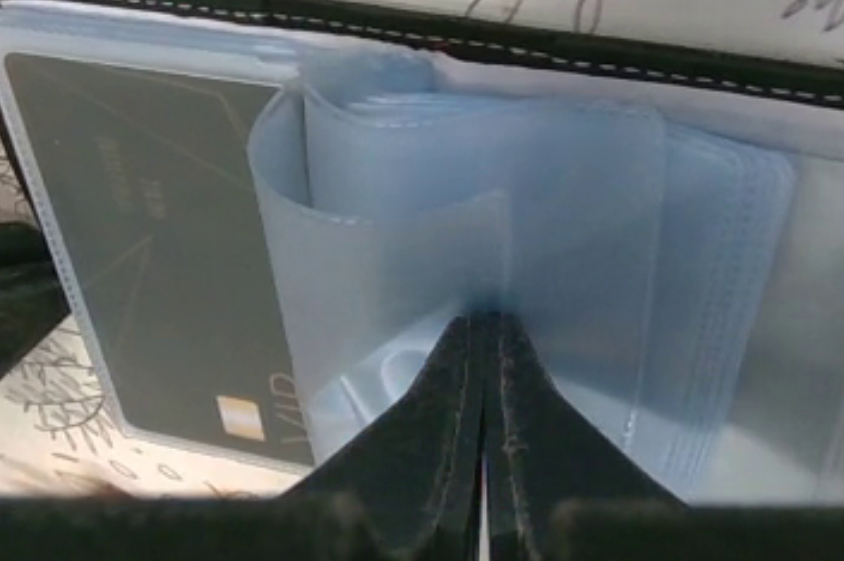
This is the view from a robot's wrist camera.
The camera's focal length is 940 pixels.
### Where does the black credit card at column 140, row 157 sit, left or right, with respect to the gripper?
Left.

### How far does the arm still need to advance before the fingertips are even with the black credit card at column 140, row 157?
Around 0.024 m.

